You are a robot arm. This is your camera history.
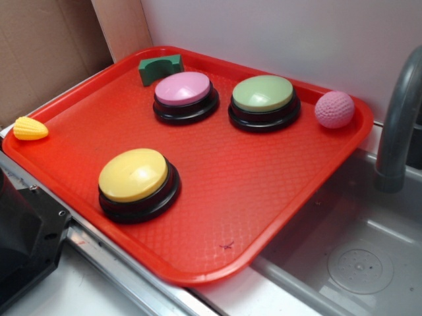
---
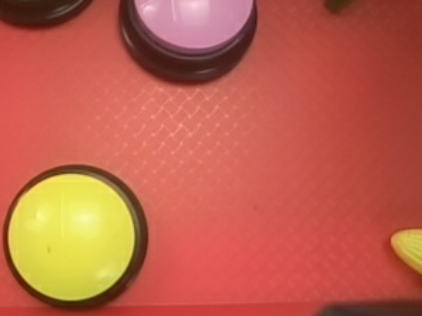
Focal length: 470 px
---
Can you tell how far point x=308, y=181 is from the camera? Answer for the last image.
Seen from the camera, point x=308, y=181 lies at a depth of 31.8 centimeters.
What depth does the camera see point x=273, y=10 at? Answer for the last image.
Relative to the camera, point x=273, y=10 sits at a depth of 33.6 centimeters.
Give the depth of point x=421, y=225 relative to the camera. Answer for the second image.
The distance between the lens and point x=421, y=225 is 32.5 centimeters.
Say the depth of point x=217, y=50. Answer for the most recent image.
The scene depth at point x=217, y=50 is 29.6 centimeters.
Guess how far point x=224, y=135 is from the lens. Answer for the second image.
The scene depth at point x=224, y=135 is 31.4 centimeters.
